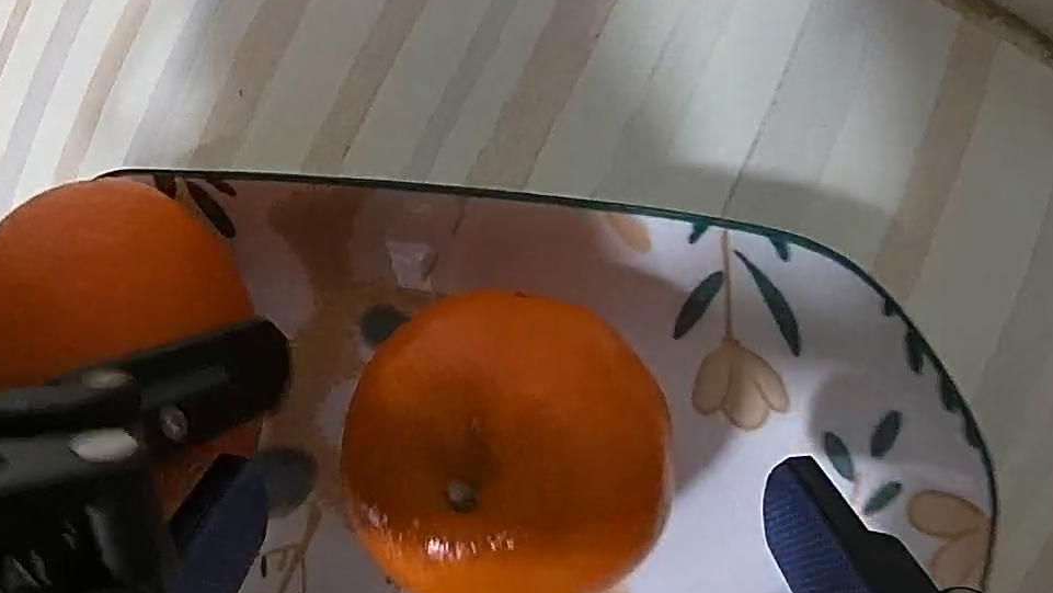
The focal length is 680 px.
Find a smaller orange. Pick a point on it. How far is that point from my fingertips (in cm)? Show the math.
Where the fingertips would meet: at (515, 464), depth ≈ 12.9 cm
Smaller orange: at (507, 431), depth ≈ 10.2 cm
Forward = object depth - fingertip depth = 10.2 - 12.9 = -2.7 cm
Right of the fingertips ≈ -0.1 cm
Down from the fingertips ≈ -1.3 cm
Total distance = sqrt(forward^2 + right^2 + down^2) = sqrt((-2.7)^2 + (-0.1)^2 + (-1.3)^2) = 3.0 cm
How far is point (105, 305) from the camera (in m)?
0.104
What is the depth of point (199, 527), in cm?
8.8
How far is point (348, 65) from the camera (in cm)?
17.1
